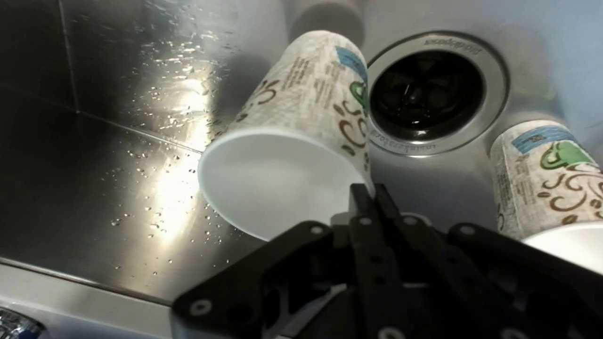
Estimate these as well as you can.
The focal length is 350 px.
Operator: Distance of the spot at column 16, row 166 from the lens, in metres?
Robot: 0.274 metres.
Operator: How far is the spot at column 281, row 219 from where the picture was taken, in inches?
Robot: 7.8 inches.
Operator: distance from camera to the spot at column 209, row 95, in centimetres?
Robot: 30.2 centimetres.
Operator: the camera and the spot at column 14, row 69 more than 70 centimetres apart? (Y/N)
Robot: N.
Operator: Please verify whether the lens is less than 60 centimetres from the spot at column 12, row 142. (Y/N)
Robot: Y.
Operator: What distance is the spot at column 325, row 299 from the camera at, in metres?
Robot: 0.121 metres.
